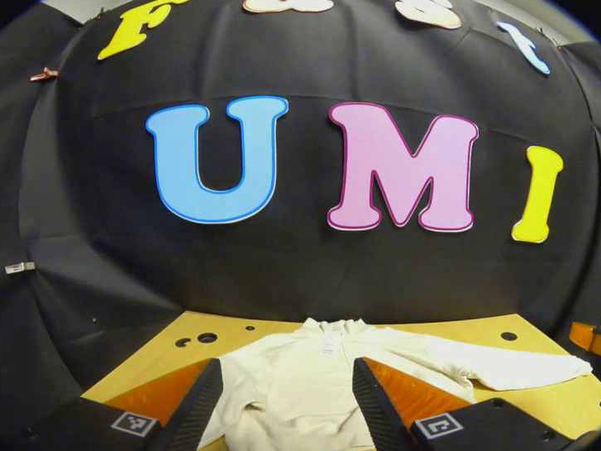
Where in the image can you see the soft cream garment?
<301, 392>

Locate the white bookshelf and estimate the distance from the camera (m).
not in frame

